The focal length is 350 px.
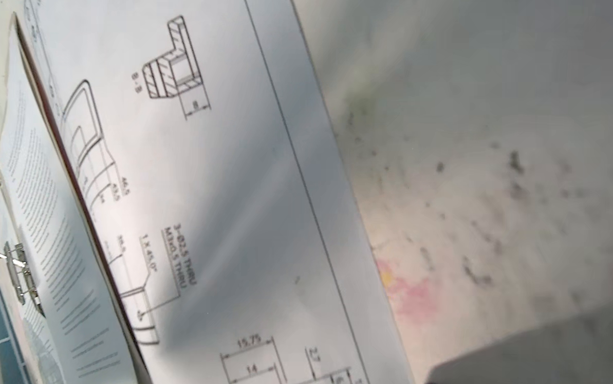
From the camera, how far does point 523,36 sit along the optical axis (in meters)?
0.072

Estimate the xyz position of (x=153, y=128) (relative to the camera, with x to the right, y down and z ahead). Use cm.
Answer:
(-5.3, -2.0, 11.4)

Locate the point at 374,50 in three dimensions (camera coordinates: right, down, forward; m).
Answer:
(0.016, -0.032, 0.089)

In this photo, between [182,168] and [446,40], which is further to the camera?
[182,168]

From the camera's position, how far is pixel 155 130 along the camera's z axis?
0.114m

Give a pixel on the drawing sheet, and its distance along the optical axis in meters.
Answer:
(216,152), 0.110 meters

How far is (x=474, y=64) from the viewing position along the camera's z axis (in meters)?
0.077

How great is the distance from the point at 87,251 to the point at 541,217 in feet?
0.906

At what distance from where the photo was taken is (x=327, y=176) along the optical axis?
102 millimetres

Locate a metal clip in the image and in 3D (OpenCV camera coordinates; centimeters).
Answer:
(18,269), at (-37.4, 9.4, 39.9)

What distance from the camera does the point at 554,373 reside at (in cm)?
7.7

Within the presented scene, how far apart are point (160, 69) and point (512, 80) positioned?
0.098 metres

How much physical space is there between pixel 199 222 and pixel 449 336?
0.260 ft

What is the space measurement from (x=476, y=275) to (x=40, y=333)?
0.592 metres

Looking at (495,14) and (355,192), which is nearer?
(495,14)

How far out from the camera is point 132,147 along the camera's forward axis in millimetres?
117

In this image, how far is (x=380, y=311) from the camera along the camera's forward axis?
0.329 feet

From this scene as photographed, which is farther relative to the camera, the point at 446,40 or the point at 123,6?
the point at 123,6

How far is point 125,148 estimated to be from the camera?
11.8cm
